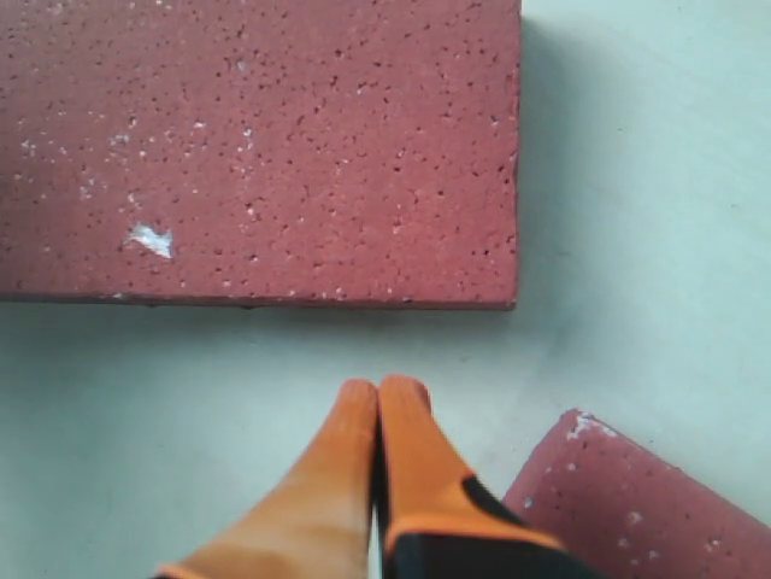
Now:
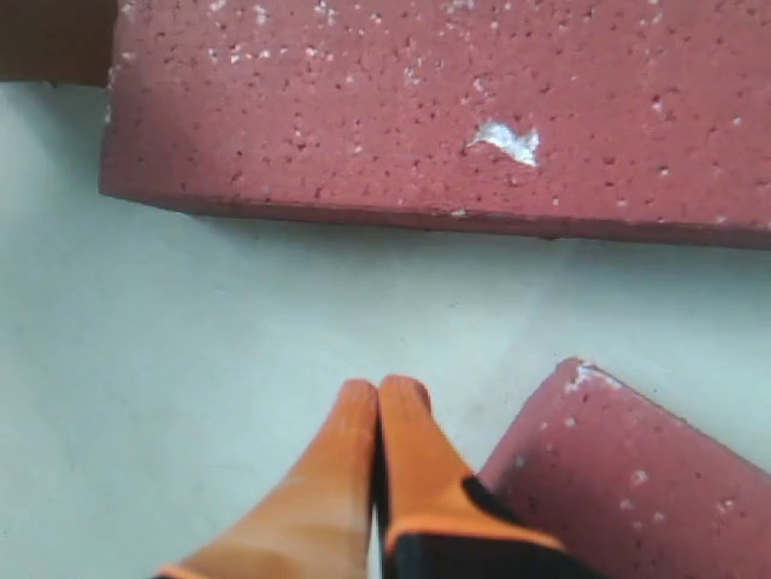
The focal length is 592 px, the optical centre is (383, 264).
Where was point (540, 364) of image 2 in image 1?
[546, 416]
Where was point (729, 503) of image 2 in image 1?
[716, 543]
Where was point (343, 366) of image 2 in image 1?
hidden
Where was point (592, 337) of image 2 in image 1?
[593, 391]
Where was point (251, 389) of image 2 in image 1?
[279, 436]
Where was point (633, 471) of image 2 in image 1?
[629, 511]
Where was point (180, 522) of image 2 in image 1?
hidden
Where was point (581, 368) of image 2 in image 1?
[580, 418]
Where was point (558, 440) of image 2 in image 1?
[561, 483]
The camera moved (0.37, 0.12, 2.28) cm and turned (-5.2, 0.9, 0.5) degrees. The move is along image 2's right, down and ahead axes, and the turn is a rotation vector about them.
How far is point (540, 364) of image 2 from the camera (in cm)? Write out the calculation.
Same point in image 1: (546, 416)
Lens distortion: small
Corrected for the turn = (546, 416) rotated by (5.2, -0.9, -0.5) degrees = (534, 358)
Disparity in x = 534 - 540 = -6 px, too small to triangulate
Depth by eye ~ 19.6 cm
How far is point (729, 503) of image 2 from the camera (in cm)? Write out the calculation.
Same point in image 1: (716, 543)
Lens distortion: small
Corrected for the turn = (716, 543) rotated by (5.2, -0.9, -0.5) degrees = (694, 475)
Disparity in x = 694 - 729 = -35 px
Pixels from centre = 694 - 383 = 311 px
Depth = (focal length * move right - pixels from centre * move ahead) / disparity = (592 * 0.37 - 311 * 2.28) / (-35) = (219.04 - 709.08) / (-35) = -490.04 / (-35) = 14.0 cm
